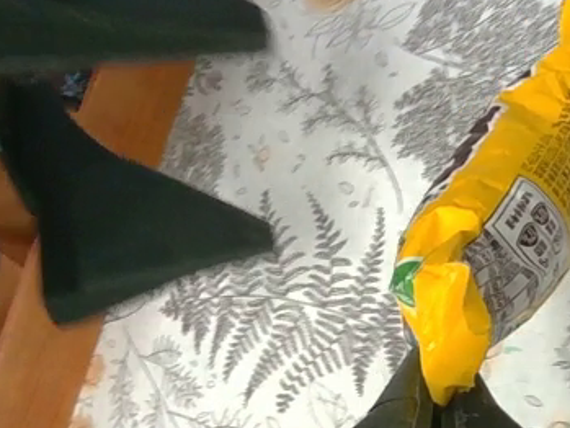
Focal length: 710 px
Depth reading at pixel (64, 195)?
265mm.
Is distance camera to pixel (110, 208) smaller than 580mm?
Yep.
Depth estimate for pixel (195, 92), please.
410mm.
